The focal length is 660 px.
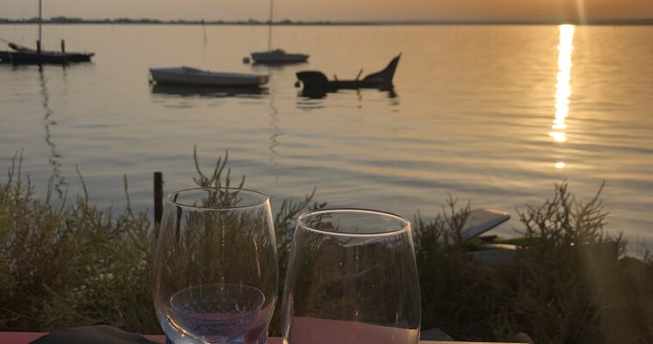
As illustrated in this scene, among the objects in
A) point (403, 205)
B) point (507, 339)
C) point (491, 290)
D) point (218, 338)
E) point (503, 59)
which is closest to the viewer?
point (218, 338)

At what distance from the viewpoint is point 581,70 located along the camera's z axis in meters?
58.1

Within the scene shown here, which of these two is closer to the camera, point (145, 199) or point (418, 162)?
point (145, 199)

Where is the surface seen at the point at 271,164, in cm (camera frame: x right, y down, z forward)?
(-144, -19, 1708)

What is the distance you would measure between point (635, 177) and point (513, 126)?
959cm

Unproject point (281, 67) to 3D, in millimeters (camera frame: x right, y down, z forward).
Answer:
(-4374, -10122, 63594)

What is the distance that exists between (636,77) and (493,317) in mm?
50399

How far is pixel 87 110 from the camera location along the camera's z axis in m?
29.6

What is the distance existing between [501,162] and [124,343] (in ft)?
57.9

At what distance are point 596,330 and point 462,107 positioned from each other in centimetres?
2883

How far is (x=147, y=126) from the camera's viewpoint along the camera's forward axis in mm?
25250

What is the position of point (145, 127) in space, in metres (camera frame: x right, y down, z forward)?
(-6.89, -1.69, 24.98)

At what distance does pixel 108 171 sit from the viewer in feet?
53.1

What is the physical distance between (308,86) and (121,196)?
24830 millimetres

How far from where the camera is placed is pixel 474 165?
17.3 meters

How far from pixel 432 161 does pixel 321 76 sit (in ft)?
66.1

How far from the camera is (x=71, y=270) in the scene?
388cm

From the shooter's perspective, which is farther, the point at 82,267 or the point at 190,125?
the point at 190,125

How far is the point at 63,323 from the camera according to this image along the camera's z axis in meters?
3.49

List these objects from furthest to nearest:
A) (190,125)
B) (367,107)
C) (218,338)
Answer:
(367,107), (190,125), (218,338)

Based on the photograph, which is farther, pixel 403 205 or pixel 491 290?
pixel 403 205

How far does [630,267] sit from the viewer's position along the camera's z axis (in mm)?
4516

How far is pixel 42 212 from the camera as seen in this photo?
4352 mm
